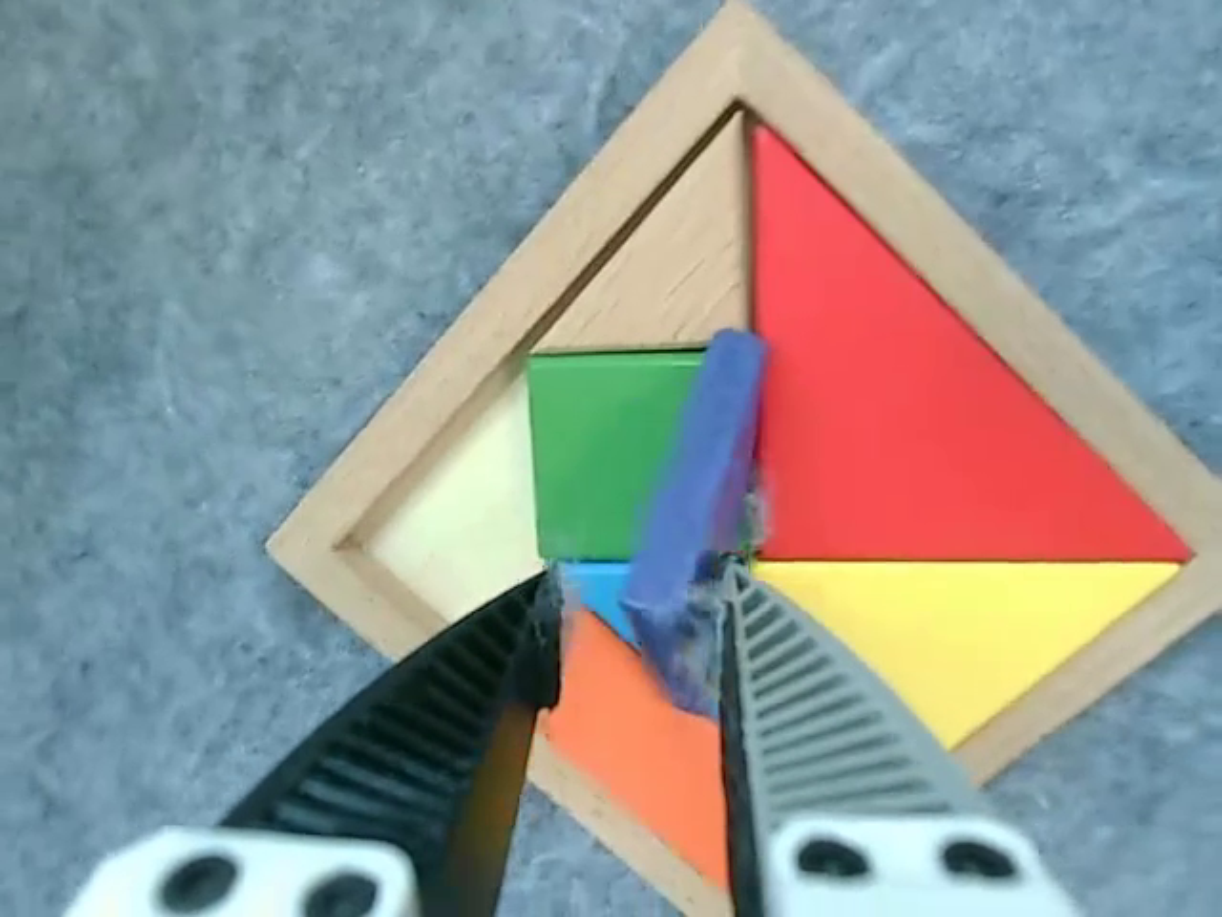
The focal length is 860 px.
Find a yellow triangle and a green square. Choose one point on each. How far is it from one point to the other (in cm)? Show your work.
Yellow triangle: at (961, 635), depth ≈ 14.3 cm
Green square: at (604, 409), depth ≈ 13.9 cm
Difference across the image ≈ 6.9 cm
Depth difference = 14.3 − 13.9 = 0.4 cm
Total distance = √(difference across the image² + depth difference²) = √(6.9² + 0.4²) = 6.9 cm
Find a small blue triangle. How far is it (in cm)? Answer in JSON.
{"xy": [596, 581], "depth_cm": 14.6}
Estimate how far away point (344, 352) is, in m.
0.151
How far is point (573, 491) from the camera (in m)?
0.143
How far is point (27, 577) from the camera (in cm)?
17.0
